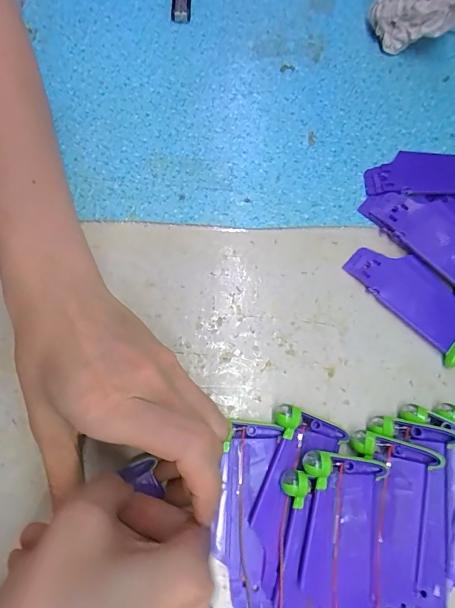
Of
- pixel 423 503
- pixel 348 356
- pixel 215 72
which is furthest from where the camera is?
pixel 215 72

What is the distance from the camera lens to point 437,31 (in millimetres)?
291

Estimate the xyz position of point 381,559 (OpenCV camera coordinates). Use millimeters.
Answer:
(78, 130, 206)

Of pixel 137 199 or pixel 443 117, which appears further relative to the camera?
pixel 443 117

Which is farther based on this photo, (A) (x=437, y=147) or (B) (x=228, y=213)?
(A) (x=437, y=147)

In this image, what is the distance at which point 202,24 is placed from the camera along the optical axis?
30.3cm

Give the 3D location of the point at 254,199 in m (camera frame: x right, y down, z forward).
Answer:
(0.018, -0.072, 0.268)

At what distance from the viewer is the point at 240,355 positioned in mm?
241

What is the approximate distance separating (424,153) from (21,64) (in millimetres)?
274

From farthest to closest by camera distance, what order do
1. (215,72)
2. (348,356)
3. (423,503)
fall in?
(215,72) > (348,356) > (423,503)

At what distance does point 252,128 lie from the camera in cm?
28.2

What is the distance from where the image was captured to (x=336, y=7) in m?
0.32

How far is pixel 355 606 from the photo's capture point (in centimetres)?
20.1

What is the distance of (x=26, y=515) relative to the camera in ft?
0.68

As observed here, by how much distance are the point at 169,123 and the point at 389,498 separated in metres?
0.27

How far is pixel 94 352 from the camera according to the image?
7.14 inches

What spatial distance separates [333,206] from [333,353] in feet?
0.33

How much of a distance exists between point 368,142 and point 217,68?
126 mm

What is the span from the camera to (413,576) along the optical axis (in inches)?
7.98

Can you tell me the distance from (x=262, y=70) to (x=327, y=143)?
7.8cm

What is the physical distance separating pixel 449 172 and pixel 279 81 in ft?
0.46

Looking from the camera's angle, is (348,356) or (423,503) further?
(348,356)

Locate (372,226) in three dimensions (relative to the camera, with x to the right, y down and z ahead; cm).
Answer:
(9.9, -5.3, 27.0)
